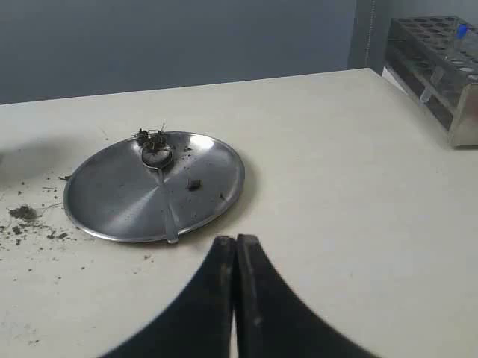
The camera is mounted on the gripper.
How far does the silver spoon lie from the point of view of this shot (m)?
0.460m
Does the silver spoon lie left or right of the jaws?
Left
